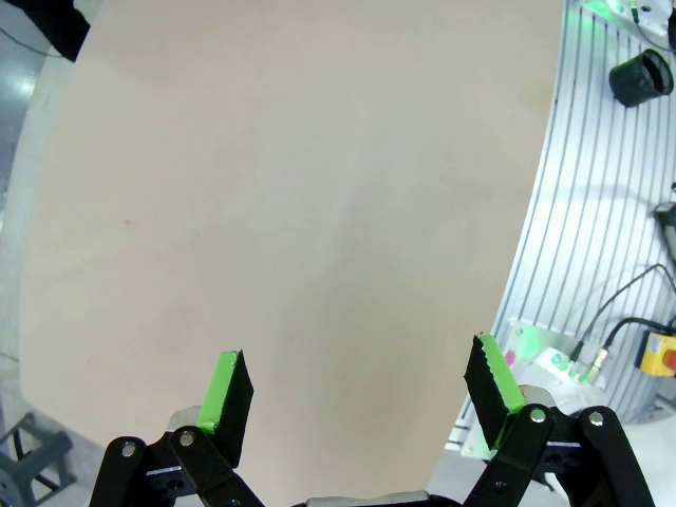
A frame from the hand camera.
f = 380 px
Between the surface at (x=209, y=294) and the surface at (x=11, y=300), the one lying at greater depth is the surface at (x=11, y=300).
The z-distance from the camera to the surface at (x=238, y=35) is 38.2 cm.
A straight line from the surface at (x=11, y=300) to the surface at (x=204, y=193) would be 175.3 cm long.
Looking through the camera, the surface at (x=181, y=302) is about 41.0 cm away.
Straight-line distance, the surface at (x=238, y=35) to the surface at (x=209, y=294): 30.0 cm.
The surface at (x=415, y=287) lies at roughly 40.2 cm from the camera.
The camera sees the surface at (x=70, y=321) at a depth of 41.6 cm.
The camera is separated from the surface at (x=204, y=193) by 39.9 cm.
